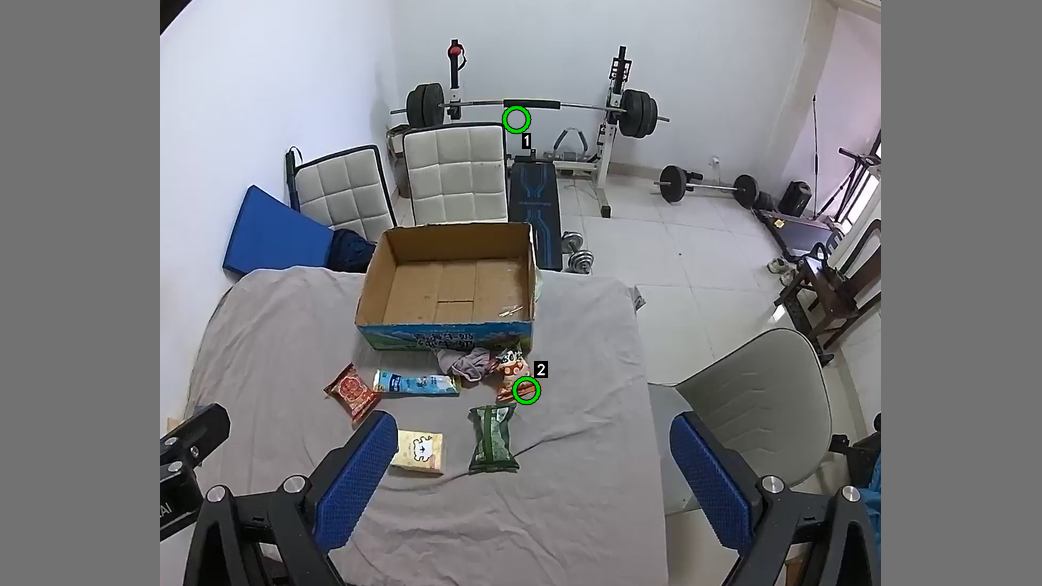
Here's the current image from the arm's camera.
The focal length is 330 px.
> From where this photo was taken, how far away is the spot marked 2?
~19.9 in
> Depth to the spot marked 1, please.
~69.8 in
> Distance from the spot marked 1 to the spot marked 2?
~68.6 in
